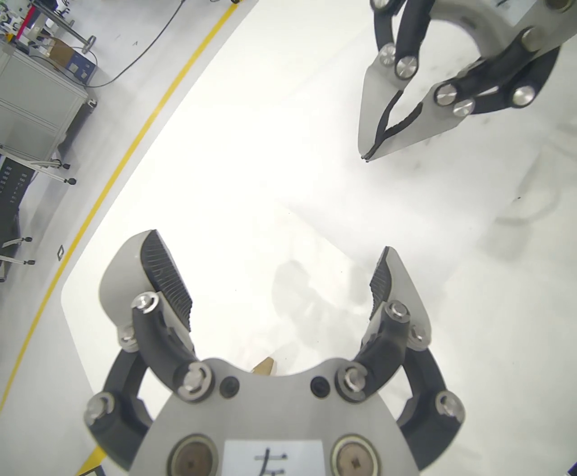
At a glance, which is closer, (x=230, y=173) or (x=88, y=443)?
(x=230, y=173)

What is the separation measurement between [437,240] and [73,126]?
3725 millimetres

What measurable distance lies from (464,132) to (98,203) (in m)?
2.401

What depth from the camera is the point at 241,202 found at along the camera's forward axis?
26.9 cm

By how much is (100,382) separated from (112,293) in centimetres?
37.4

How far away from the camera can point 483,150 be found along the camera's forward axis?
0.176m

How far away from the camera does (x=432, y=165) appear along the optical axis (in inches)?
7.51

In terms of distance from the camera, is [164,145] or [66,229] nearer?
[164,145]

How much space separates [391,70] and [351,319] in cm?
18.8

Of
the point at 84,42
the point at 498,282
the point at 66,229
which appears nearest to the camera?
the point at 498,282

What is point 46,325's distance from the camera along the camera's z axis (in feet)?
6.035

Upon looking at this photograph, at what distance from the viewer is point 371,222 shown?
0.204m

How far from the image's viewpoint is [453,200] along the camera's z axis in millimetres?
180

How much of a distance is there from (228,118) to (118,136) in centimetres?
223.5

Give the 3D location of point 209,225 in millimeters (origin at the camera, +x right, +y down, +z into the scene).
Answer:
(-94, -18, 283)

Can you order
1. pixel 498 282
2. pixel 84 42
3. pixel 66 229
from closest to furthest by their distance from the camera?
1. pixel 498 282
2. pixel 66 229
3. pixel 84 42

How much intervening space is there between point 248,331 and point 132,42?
3438 mm

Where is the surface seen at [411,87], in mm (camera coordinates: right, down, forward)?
(134, -156, 211)

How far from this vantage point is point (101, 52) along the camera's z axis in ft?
8.433

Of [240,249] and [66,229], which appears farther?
[66,229]

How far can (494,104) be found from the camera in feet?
0.336

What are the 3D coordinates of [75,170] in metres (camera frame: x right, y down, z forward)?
(-2.155, -0.720, 2.129)

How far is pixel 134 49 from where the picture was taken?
2.142 metres
